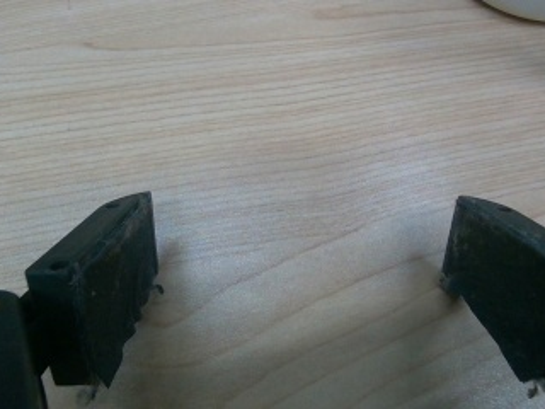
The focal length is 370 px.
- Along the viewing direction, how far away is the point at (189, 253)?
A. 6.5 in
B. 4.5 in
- B
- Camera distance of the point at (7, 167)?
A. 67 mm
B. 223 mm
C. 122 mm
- C
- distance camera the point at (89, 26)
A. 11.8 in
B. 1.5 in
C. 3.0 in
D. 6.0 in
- D
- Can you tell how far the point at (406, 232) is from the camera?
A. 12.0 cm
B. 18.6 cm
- A
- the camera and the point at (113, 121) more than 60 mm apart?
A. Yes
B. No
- A
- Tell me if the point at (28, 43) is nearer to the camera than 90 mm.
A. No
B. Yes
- A
